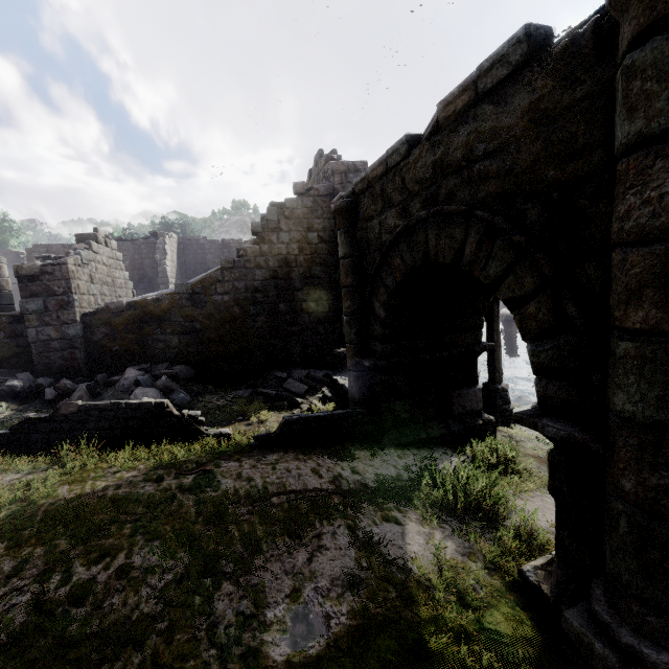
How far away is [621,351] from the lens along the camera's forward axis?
2.45 meters

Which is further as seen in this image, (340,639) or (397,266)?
(397,266)

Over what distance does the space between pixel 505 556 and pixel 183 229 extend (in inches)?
2296

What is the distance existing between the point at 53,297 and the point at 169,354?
3573mm

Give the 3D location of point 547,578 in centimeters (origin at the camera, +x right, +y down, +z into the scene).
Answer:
(222, 255, 349)

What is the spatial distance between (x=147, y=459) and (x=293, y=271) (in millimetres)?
7875

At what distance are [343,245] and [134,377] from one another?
720cm

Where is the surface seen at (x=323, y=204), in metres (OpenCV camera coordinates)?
(-0.39, -4.65, 11.96)

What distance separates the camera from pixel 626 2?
2225mm

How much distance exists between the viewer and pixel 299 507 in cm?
464

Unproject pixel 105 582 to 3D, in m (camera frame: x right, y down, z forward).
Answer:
(-2.23, 2.41, 3.25)

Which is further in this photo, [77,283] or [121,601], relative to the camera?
[77,283]

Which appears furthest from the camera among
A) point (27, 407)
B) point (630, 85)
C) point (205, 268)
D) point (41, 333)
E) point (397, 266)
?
point (205, 268)

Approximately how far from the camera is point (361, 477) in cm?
562

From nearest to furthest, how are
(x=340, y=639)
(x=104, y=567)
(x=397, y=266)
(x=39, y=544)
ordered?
1. (x=340, y=639)
2. (x=104, y=567)
3. (x=39, y=544)
4. (x=397, y=266)

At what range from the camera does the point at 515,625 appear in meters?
3.24

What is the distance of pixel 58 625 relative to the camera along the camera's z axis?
2.81 meters

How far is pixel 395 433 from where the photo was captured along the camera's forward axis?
23.4ft

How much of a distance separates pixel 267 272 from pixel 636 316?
10681 mm

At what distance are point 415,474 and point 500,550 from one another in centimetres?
172

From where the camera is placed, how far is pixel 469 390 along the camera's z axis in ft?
25.2

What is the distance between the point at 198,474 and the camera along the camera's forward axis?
5.29 meters
